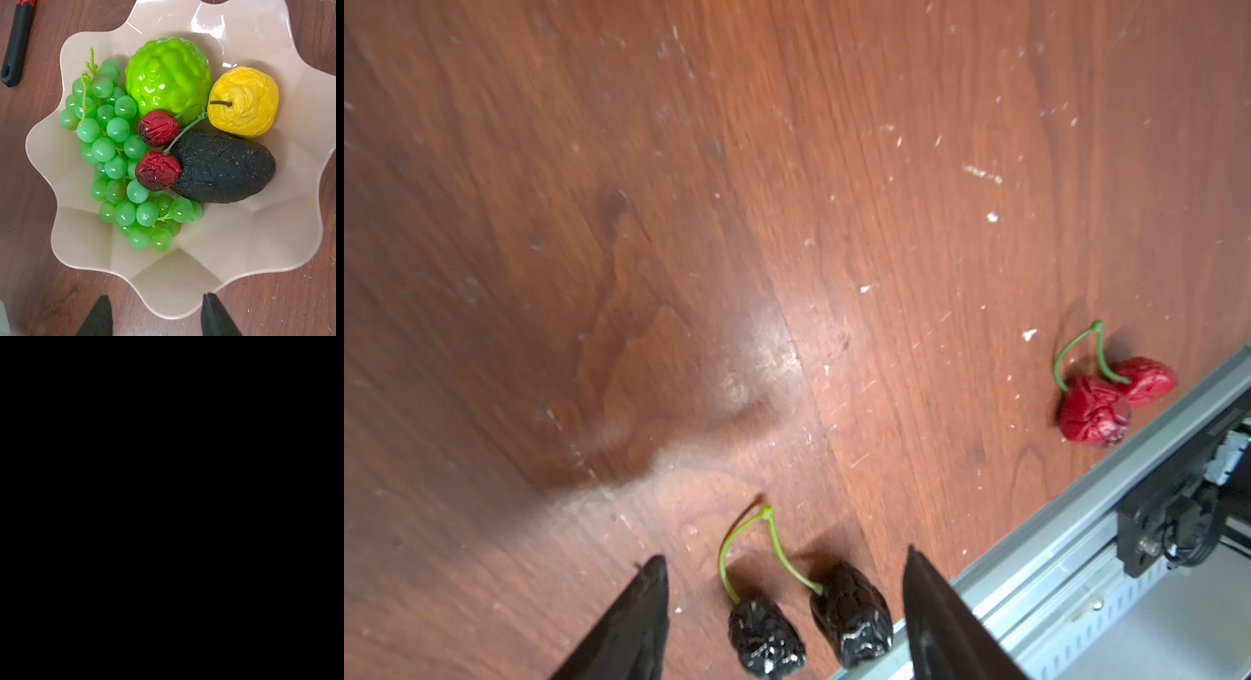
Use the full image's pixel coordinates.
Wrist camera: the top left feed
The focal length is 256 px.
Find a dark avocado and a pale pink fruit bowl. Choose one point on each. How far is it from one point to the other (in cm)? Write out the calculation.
Dark avocado: at (225, 168), depth ≈ 18.5 cm
Pale pink fruit bowl: at (320, 106), depth ≈ 18.0 cm
Gap across the image ≈ 7.8 cm
Depth gap = 18.5 - 18.0 = 0.5 cm
Total distance = √(gap across the image² + depth gap²) = √(7.8² + 0.5²) = 7.8 cm
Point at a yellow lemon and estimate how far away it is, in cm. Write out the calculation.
Location: (244, 101)
Opposite edges: (211, 90), (277, 112)
Apparent size = √((277 - 211)² + (112 - 90)²) = 70 px
True size ≈ 5.2 cm
Depth = focal length × true size / apparent size = 256 × 5.2 / 70 = 19.0 cm
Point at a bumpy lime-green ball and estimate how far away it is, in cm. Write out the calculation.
Location: (168, 73)
Opposite edges: (126, 69), (211, 88)
Apparent size = √((211 - 126)² + (88 - 69)²) = 87 px
True size ≈ 7.0 cm
Depth = focal length × true size / apparent size = 256 × 7.0 / 87 = 20.6 cm
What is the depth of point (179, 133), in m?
0.20
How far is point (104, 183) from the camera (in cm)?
21.5
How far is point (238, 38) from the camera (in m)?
0.22
